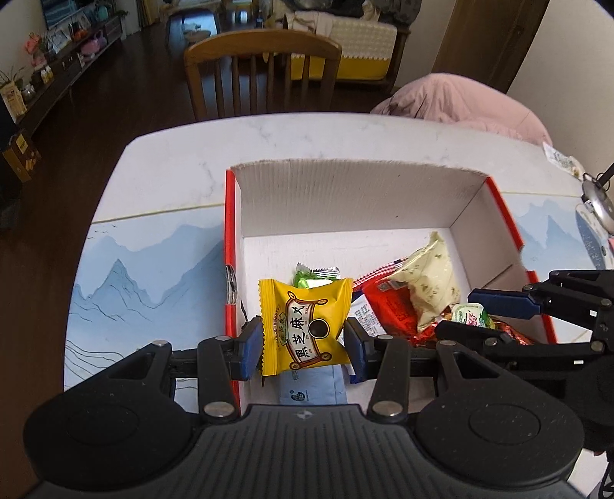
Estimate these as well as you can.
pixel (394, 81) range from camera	1.73 meters
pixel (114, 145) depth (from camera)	1.44 meters
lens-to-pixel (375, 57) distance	1.51 meters
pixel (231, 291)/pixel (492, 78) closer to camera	pixel (231, 291)
